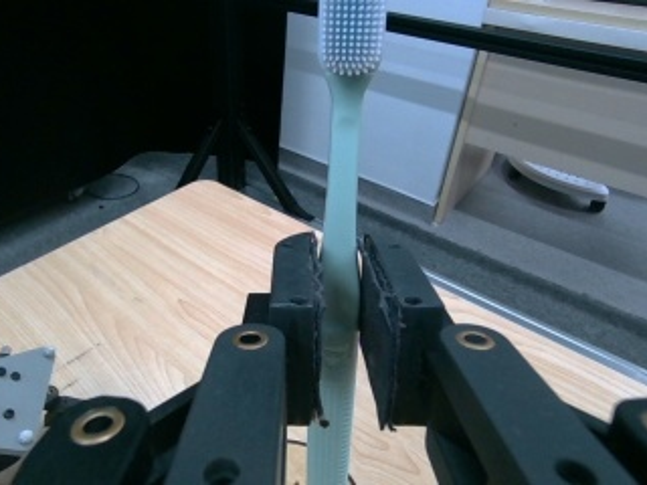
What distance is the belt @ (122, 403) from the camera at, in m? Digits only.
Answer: Can't see any belt.
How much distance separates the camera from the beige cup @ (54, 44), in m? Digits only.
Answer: Beige cup not visible.
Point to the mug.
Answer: Can't see any mug.
